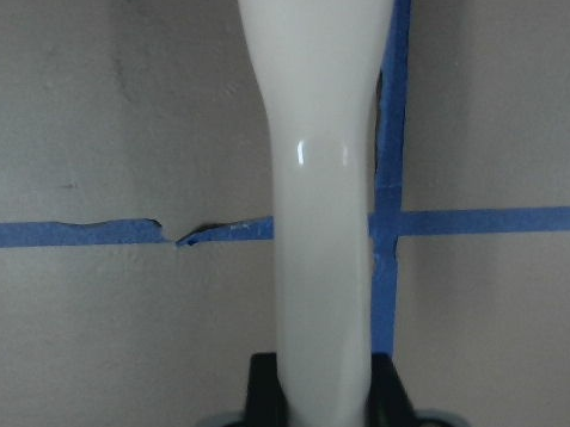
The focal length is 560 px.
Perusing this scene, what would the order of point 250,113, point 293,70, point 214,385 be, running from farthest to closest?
1. point 214,385
2. point 250,113
3. point 293,70

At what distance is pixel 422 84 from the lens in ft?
0.614

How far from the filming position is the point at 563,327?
0.746ft

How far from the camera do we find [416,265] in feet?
0.703

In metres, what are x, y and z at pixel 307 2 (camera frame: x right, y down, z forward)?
(0.005, -0.050, 0.130)

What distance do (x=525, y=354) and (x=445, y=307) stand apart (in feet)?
0.140

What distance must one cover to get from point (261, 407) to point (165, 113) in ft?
0.345

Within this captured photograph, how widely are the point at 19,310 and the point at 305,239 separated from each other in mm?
138

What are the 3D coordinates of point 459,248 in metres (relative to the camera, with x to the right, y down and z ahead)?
(0.066, 0.013, 0.212)

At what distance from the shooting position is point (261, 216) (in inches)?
8.07

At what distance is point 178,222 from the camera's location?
0.205 meters

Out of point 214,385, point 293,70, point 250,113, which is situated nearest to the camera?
point 293,70

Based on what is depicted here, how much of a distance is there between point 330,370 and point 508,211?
10.4 centimetres

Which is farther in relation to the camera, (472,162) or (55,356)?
(55,356)

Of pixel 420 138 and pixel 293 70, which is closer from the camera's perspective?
pixel 293 70

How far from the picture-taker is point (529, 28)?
181mm

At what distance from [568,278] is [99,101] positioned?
0.615 feet

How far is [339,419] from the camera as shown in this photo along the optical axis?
0.144 metres

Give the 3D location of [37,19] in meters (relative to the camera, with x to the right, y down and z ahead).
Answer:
(-0.080, -0.063, 0.176)

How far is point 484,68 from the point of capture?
0.186 m

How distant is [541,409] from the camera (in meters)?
0.244

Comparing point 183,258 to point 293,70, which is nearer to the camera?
point 293,70

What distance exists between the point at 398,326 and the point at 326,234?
10.1 cm
